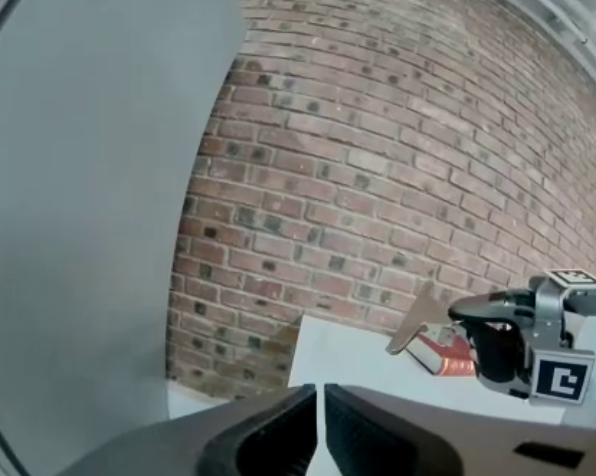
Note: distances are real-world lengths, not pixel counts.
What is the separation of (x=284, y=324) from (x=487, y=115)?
0.955 m

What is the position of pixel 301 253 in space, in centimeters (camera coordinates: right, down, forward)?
(0.9, 4.2, 58.5)

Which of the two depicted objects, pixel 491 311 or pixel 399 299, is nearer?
pixel 491 311

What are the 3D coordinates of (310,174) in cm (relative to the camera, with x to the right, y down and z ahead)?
(3.2, -17.1, 58.6)

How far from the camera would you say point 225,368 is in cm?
59.6

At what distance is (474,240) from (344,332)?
49.3cm

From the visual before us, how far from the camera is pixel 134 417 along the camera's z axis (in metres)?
0.369

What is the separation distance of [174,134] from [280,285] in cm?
44.5

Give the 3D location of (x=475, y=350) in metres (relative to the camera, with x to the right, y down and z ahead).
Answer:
(0.205, 0.121, 0.180)

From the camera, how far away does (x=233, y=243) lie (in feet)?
1.957

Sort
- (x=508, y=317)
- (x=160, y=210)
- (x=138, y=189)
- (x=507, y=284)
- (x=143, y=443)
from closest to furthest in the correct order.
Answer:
(x=143, y=443), (x=508, y=317), (x=138, y=189), (x=160, y=210), (x=507, y=284)

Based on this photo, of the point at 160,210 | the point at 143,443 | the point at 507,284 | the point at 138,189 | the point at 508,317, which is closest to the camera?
the point at 143,443

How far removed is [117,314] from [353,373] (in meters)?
0.470

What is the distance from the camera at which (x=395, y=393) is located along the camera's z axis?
0.938ft

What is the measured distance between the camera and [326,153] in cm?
58.4

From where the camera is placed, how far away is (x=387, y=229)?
57.2 cm

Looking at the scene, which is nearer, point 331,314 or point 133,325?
point 133,325

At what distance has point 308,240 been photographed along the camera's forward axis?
585 millimetres

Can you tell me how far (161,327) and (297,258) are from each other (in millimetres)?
427

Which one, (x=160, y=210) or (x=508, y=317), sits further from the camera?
(x=160, y=210)

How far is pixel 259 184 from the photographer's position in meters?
0.594

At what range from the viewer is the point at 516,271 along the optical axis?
21.32 inches

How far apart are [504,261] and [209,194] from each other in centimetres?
95.0
